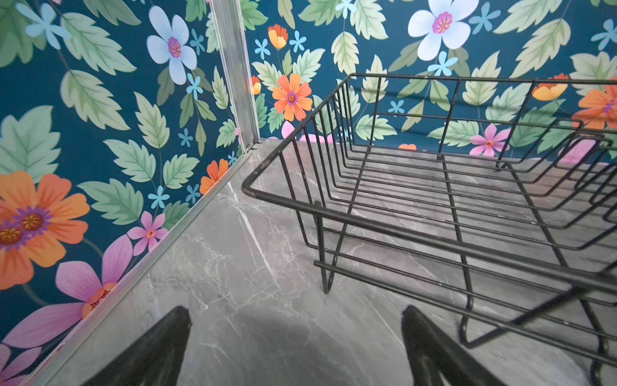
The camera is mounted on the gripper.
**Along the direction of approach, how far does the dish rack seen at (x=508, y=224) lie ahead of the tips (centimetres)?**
Approximately 14.5 centimeters

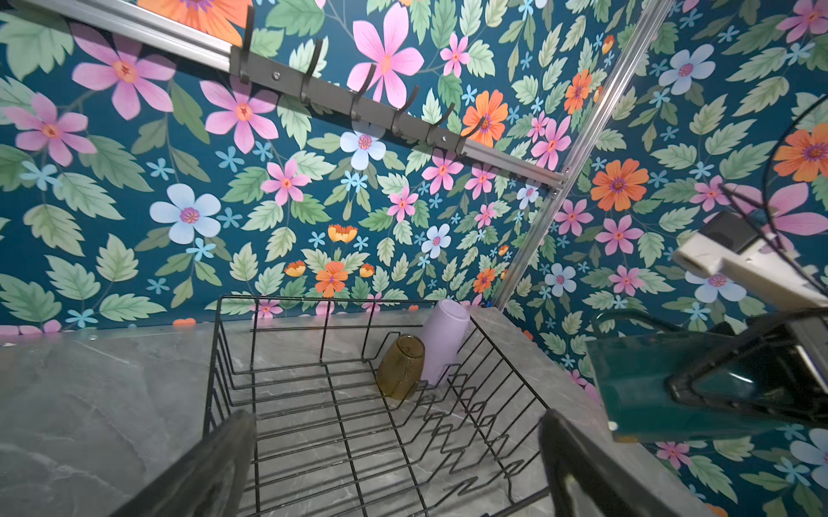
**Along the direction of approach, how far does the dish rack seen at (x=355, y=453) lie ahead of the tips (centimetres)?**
Approximately 18.8 centimeters

